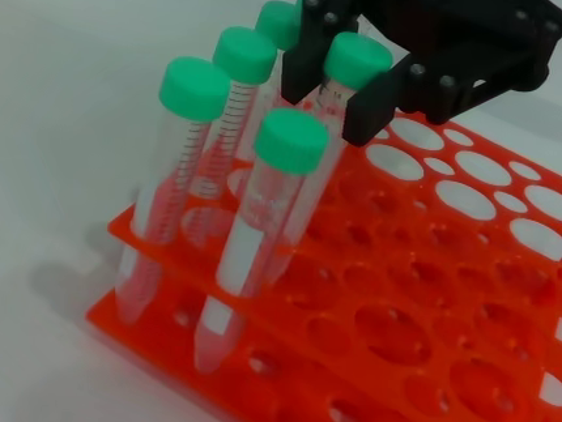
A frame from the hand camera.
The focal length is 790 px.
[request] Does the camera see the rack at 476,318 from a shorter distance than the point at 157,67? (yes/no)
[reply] yes
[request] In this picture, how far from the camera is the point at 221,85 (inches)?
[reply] Around 9.5 in.
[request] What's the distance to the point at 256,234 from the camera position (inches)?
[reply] Maybe 10.0 in.
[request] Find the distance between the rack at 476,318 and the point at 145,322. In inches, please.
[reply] The distance is about 5.0 in.
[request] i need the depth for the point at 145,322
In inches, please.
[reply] Roughly 11.9 in from the viewpoint.
